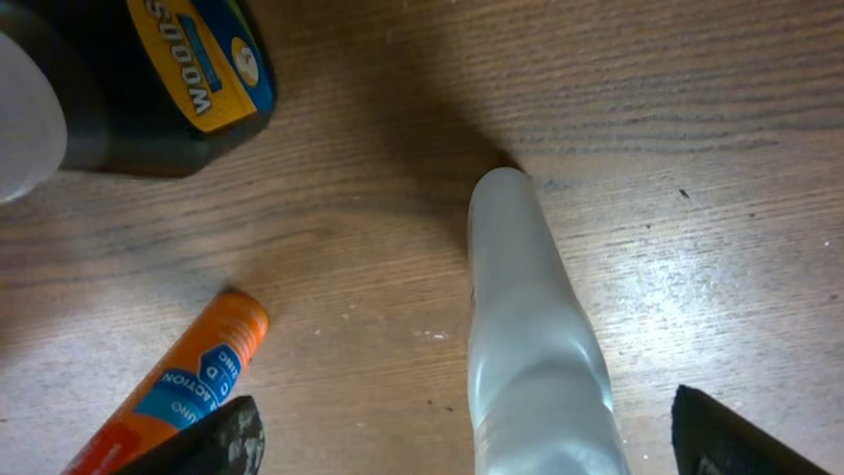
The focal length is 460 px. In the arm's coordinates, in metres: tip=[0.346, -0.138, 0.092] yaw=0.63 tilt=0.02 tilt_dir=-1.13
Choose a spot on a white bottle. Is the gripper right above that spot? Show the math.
White bottle: at (552, 465)
Where the gripper would land: (450, 230)
Offset right in the image ≈ 0.019 m
Offset up in the image ≈ 0.005 m (measured in the arm's xy plane; from this camera angle, the point appears below the landing spot)
Image right, in the arm's axes = (cos(yaw), sin(yaw)) = (cos(0.63), sin(0.63)) = (0.808, 0.589)
Image up, in the arm's axes = (-sin(yaw), cos(yaw)) = (-0.589, 0.808)
Move = offset right × image right + offset up × image up = 0.019 × (0.808, 0.589) + 0.005 × (-0.589, 0.808) = (0.012, 0.015) m
Target = tip + move = (0.346, -0.138) + (0.012, 0.015) = (0.358, -0.123) m
Length of the move = √(0.012² + 0.015²) = 0.019 m
Lined up (within 0.02 m)? 0.019 < 0.02, so yes
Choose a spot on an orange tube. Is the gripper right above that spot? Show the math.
Orange tube: at (184, 389)
Where the gripper would land: (450, 230)
Offset right in the image ≈ -0.090 m
Offset up in the image ≈ -0.037 m
Image right, in the arm's axes = (cos(yaw), sin(yaw)) = (cos(0.63), sin(0.63)) = (0.808, 0.589)
Image up, in the arm's axes = (-sin(yaw), cos(yaw)) = (-0.589, 0.808)
Move = offset right × image right + offset up × image up = -0.090 × (0.808, 0.589) + (-0.037) × (-0.589, 0.808) = (-0.051, -0.083) m
Target = tip + move = (0.346, -0.138) + (-0.051, -0.083) = (0.295, -0.221) m
Length of the move = √((-0.051)² + (-0.083)²) = 0.097 m
Lined up (within 0.02 m)? 0.097 ≥ 0.02, so no
